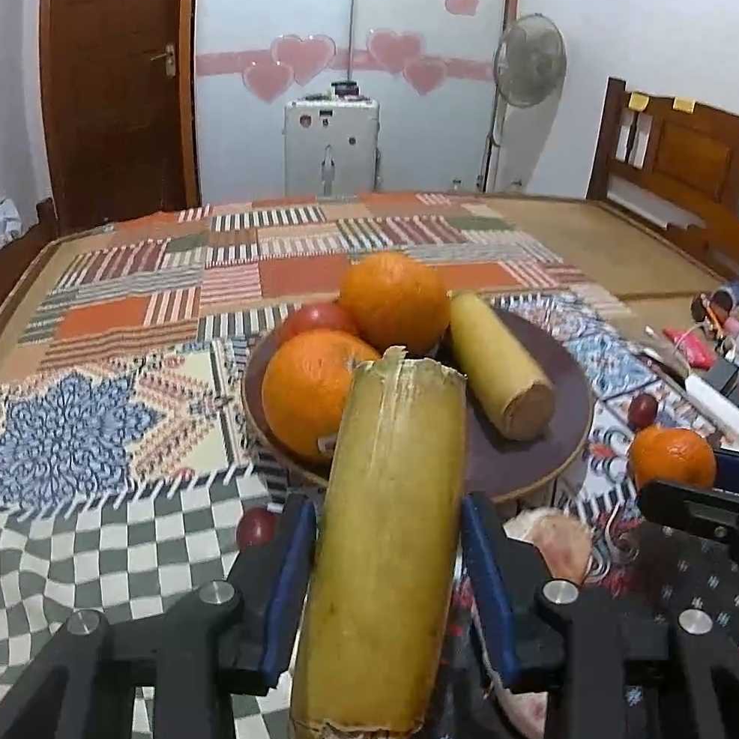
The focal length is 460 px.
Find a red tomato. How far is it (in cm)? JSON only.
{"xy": [324, 315], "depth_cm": 24.4}
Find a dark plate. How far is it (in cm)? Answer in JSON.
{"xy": [504, 468], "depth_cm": 21.2}
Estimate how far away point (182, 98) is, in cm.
150.9
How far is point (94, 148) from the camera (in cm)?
193.0
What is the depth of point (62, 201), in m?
2.037
